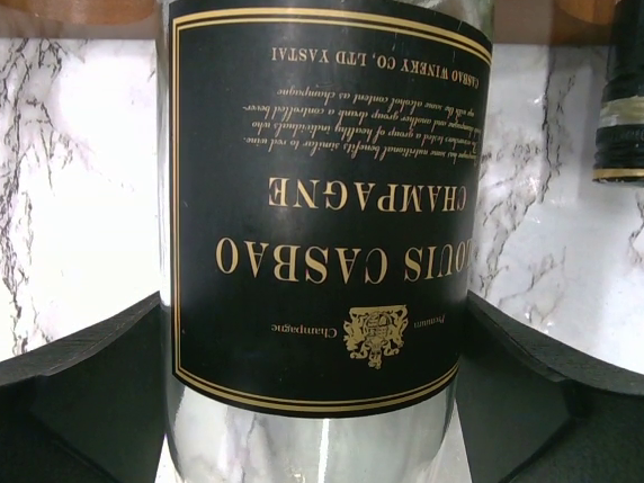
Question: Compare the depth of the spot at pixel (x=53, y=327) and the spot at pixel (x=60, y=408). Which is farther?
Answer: the spot at pixel (x=53, y=327)

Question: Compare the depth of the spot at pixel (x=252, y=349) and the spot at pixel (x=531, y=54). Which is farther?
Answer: the spot at pixel (x=531, y=54)

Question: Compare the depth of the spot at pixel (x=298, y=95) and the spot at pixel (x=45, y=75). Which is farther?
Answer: the spot at pixel (x=45, y=75)

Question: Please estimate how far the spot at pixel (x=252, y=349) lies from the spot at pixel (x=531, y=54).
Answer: 148 mm

